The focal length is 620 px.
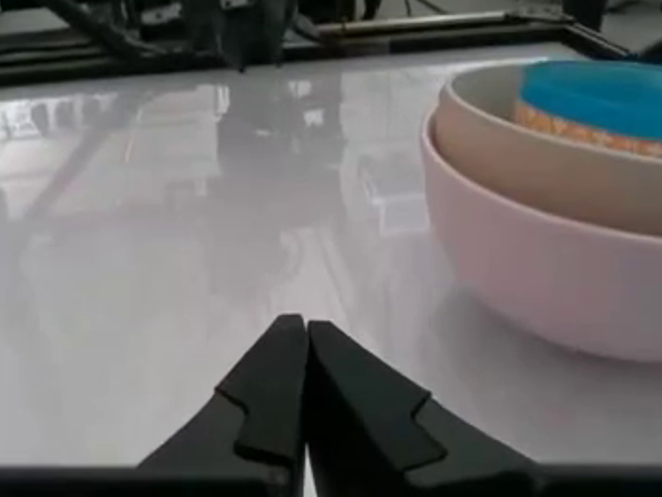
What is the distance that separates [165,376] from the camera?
0.274m

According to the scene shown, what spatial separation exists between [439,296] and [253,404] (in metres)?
0.267

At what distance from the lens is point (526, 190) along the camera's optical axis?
24.9 cm

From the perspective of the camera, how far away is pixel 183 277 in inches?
13.27

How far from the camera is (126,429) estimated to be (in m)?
0.248

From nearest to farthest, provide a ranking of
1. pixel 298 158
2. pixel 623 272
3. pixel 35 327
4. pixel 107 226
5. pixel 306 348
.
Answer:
pixel 306 348 → pixel 623 272 → pixel 35 327 → pixel 107 226 → pixel 298 158

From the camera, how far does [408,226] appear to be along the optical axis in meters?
0.390

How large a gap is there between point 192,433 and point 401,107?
0.523m

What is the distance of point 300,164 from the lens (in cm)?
46.1

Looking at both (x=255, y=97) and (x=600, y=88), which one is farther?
(x=255, y=97)

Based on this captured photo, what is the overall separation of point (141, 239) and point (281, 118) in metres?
0.212

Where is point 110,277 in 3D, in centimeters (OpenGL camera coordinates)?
(-12.5, -1.7, -33.5)

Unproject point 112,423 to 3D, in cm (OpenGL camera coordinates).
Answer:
(-9.2, -7.4, -24.9)

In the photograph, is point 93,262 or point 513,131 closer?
point 513,131

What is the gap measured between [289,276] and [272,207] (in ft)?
0.254

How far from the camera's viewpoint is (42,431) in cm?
24.4

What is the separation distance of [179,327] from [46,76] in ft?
1.524

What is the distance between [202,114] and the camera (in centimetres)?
54.6

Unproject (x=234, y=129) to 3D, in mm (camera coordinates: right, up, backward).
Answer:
(-83, 101, -516)

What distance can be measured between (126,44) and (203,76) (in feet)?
0.312

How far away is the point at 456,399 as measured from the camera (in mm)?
271

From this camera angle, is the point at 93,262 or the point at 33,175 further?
the point at 33,175

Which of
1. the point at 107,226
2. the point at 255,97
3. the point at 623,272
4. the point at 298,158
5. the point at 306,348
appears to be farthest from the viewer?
the point at 255,97
